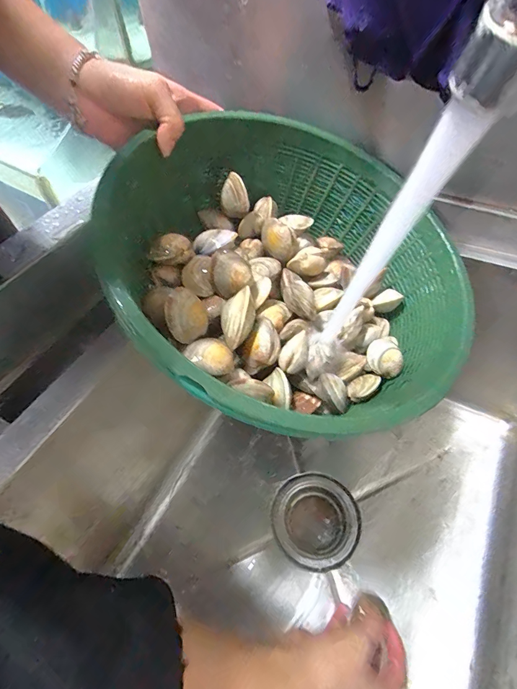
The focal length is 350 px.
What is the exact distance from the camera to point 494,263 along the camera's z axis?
34.2cm

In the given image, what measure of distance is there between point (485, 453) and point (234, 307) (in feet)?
1.414

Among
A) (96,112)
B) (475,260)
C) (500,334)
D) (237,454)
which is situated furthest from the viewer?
(237,454)

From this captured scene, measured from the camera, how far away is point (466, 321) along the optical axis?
0.890 feet

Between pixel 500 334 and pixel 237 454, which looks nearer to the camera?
pixel 500 334

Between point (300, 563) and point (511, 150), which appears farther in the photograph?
point (300, 563)

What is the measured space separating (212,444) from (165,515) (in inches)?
4.36

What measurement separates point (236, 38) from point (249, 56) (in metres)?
0.019

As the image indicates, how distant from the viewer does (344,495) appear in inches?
18.31

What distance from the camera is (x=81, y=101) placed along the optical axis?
0.903ft

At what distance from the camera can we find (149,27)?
14.58 inches

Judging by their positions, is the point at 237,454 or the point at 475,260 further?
the point at 237,454

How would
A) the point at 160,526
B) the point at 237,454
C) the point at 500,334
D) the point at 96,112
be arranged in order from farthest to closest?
the point at 237,454 → the point at 160,526 → the point at 500,334 → the point at 96,112

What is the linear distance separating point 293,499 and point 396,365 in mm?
275

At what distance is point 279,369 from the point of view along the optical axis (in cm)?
27.9

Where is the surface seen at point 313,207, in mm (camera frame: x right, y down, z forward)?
(63, -156, 393)

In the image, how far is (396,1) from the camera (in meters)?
0.230

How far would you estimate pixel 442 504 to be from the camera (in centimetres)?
45.5

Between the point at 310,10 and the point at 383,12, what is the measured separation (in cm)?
7.9

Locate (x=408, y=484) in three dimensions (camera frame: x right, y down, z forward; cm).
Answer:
(20.4, 19.1, 47.2)

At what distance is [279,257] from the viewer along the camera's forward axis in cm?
34.7

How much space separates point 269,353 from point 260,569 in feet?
1.003

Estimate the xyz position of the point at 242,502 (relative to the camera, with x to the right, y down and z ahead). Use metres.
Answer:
(-0.022, 0.215, 0.468)
